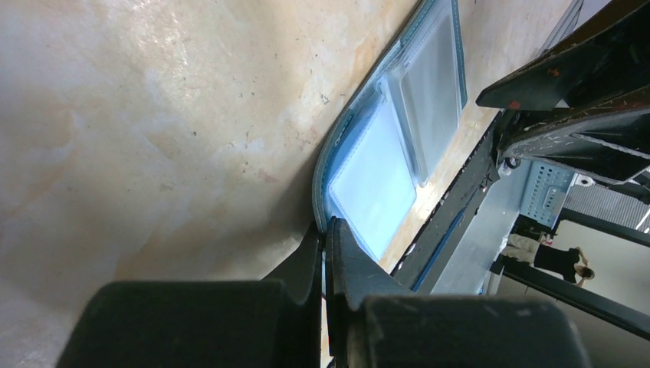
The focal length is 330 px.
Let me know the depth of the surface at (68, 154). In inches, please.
2.8 in
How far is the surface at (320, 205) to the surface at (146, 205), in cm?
6.7 cm
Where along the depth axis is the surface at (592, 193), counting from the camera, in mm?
3669 mm
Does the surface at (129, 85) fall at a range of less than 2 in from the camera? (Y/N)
N
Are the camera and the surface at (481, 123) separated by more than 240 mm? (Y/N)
Y
